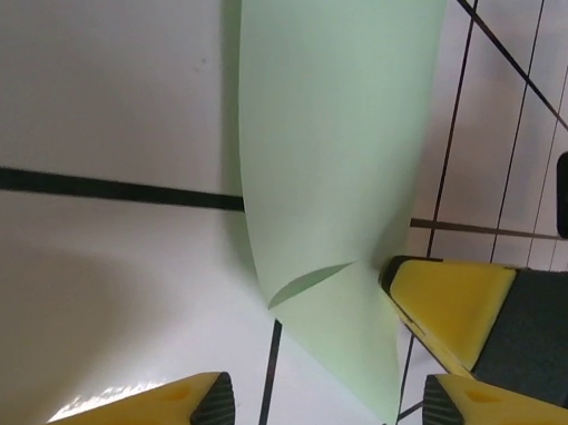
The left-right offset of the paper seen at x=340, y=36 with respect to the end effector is 0.004 m right.
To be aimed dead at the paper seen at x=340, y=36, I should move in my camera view up.
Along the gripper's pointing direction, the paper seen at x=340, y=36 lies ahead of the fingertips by 0.080 m.
